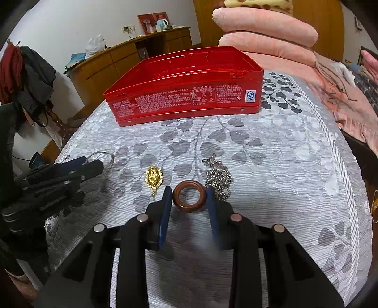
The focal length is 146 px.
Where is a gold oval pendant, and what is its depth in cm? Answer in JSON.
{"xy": [153, 176], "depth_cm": 15.2}
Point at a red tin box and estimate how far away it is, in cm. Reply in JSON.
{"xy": [186, 95], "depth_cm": 18.6}
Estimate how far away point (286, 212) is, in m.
0.10
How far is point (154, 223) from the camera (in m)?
0.07
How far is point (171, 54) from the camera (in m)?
0.32
